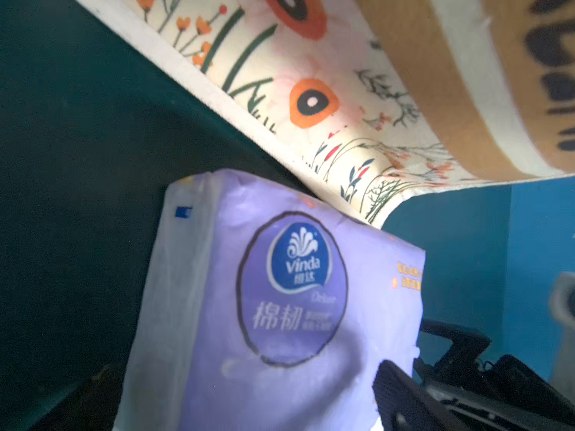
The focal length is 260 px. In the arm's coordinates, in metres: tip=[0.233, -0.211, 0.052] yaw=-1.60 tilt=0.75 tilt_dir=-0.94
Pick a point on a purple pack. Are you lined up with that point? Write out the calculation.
Purple pack: at (281, 295)
Going straight down, the gripper lands at: (249, 353)
Gap right in the image ≈ 0.001 m
Gap up in the image ≈ 0.024 m
Image right, in the arm's axes = (cos(yaw), sin(yaw)) = (cos(-1.60), sin(-1.60)) = (-0.029, -1.000)
Image up, in the arm's axes = (-sin(yaw), cos(yaw)) = (1.000, -0.029)
Move = gap right × image right + gap up × image up = 0.001 × (-0.029, -1.000) + 0.024 × (1.000, -0.029) = (0.024, -0.002) m
Target = tip + move = (0.233, -0.211) + (0.024, -0.002) = (0.257, -0.213) m
Distance to move = √(0.024² + (-0.002)²) = 0.024 m
Lined up (within 0.02 m)? 0.024 ≥ 0.02, so no
